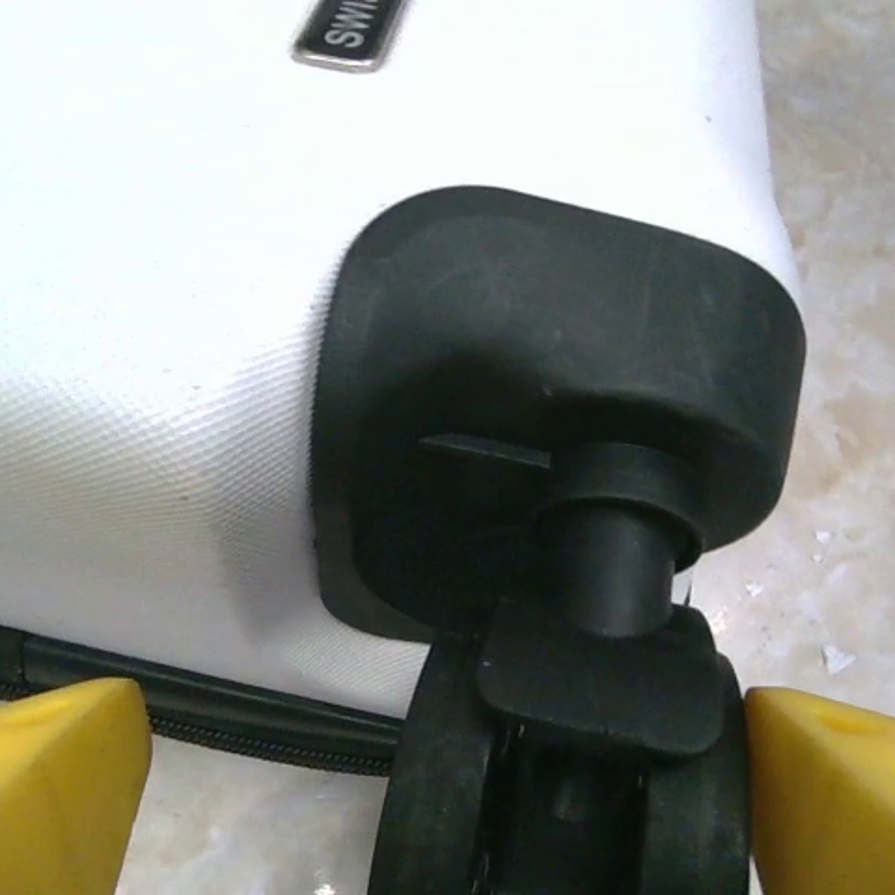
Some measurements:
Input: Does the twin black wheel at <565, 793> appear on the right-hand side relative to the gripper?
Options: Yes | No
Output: Yes
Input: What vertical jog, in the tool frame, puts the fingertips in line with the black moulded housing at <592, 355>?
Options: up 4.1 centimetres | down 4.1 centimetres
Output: up 4.1 centimetres
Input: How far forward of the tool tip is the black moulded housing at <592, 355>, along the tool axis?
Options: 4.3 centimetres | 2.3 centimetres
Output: 2.3 centimetres
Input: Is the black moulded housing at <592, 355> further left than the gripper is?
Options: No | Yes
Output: No
